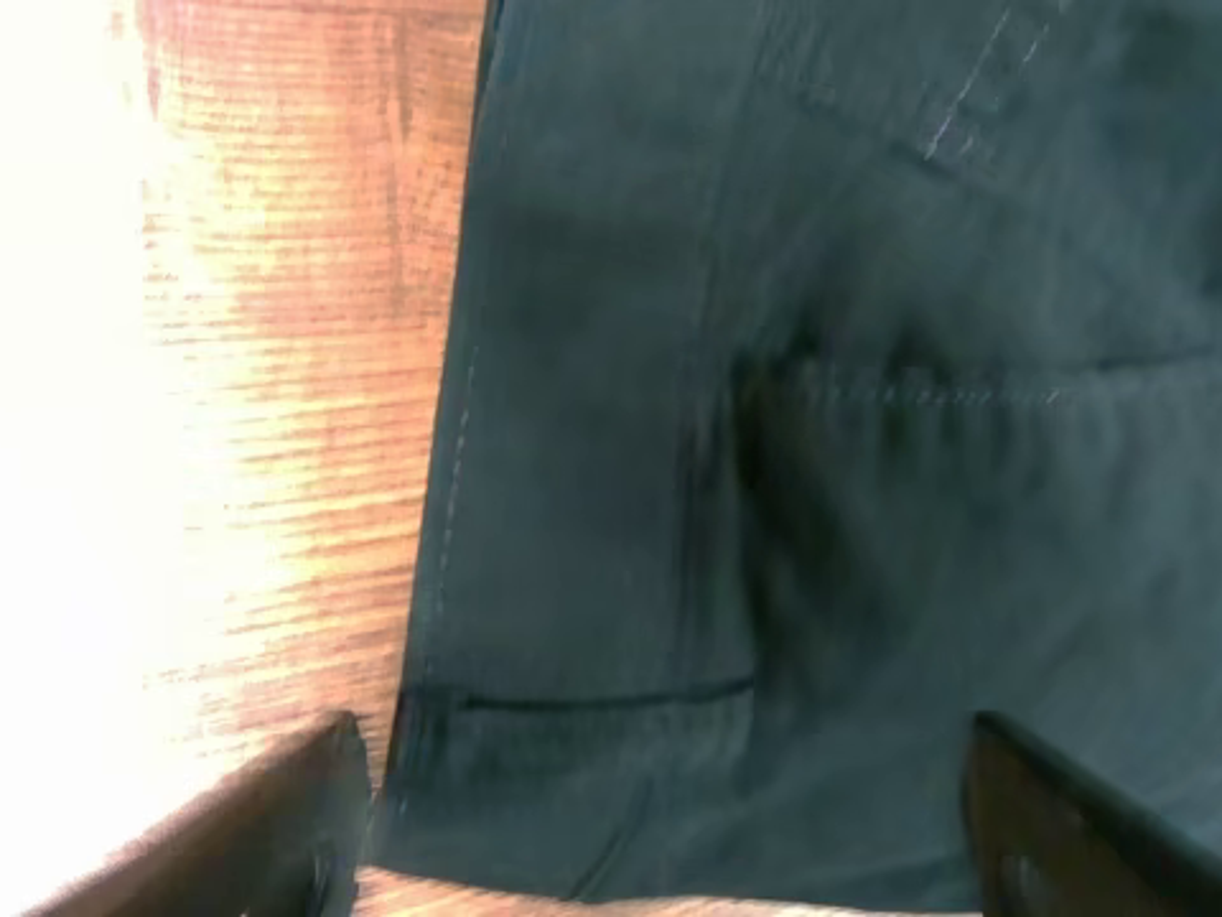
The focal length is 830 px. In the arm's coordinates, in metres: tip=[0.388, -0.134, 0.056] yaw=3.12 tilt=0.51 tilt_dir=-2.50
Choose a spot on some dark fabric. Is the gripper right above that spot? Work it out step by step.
Dark fabric: at (963, 398)
Spot straight below the gripper: (526, 589)
Error right in the image ≈ 0.104 m
Error up in the image ≈ 0.033 m
Image right, in the arm's axes = (cos(yaw), sin(yaw)) = (cos(3.12), sin(3.12)) = (-1.000, 0.022)
Image up, in the arm's axes = (-sin(yaw), cos(yaw)) = (-0.022, -1.000)
Move = error right × image right + error up × image up = 0.104 × (-1.000, 0.022) + 0.033 × (-0.022, -1.000) = (-0.105, -0.031) m
Goal = tip + move = (0.388, -0.134) + (-0.105, -0.031) = (0.283, -0.165) m
Distance to move = √((-0.105)² + (-0.031)²) = 0.109 m
Lined up (within 0.02 m)? 0.109 ≥ 0.02, so no
